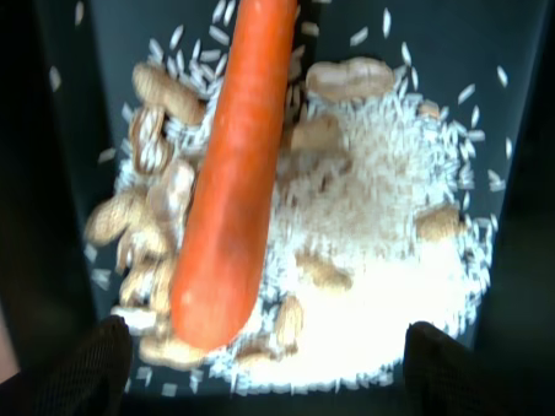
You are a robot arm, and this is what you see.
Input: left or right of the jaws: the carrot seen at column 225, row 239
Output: Left.
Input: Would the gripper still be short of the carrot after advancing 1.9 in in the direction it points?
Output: No.
